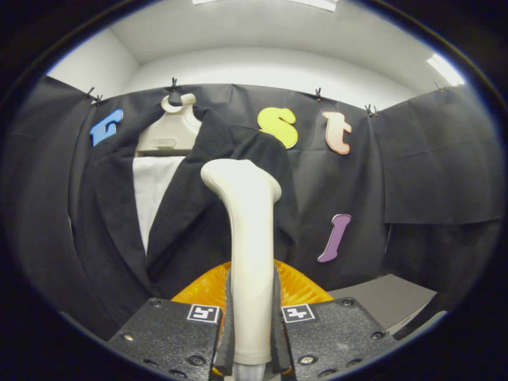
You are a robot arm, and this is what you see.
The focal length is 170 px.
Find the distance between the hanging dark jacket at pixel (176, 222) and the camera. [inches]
Close to 7.4 inches.
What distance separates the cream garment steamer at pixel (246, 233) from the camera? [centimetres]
It's about 11.2 centimetres away.
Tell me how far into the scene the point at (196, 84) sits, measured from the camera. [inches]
That's 27.7 inches.
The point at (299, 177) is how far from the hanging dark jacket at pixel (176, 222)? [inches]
~24.3 inches
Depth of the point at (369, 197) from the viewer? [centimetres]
Looks like 77.7 centimetres.
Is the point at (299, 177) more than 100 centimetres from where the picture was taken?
no
